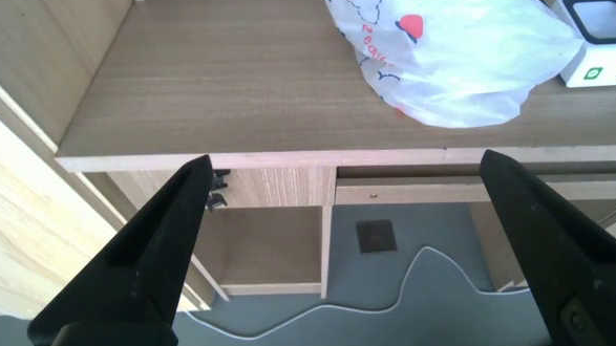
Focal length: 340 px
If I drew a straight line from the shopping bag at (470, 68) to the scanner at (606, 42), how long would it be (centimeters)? Roughly 21.1 cm
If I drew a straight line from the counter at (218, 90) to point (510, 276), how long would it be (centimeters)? Roughly 85.1 cm
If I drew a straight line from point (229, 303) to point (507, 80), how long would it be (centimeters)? Roughly 83.0 cm
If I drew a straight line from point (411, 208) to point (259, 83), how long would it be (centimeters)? Roughly 78.6 cm
